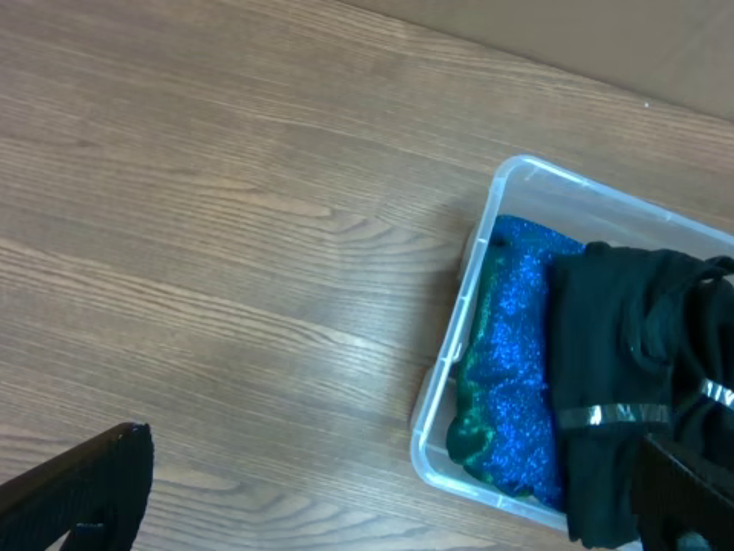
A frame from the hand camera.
From the look of it, the spot at <627, 136> is 58.4 cm from the camera.
From the look of it, the spot at <335, 449> is 48.4 cm from the camera.
From the look of it, the spot at <687, 455> is 7.8 cm from the camera.
From the look of it, the spot at <266, 340> is 50.0 cm from the camera.
From the look of it, the spot at <615, 54> is 55.4 cm from the camera.
From the look of it, the spot at <638, 492> is 9.0 cm from the camera.
Taking depth into account, the spot at <335, 449> and the spot at <687, 455> are 43.6 cm apart.
The depth of the spot at <155, 68> is 55.3 cm.
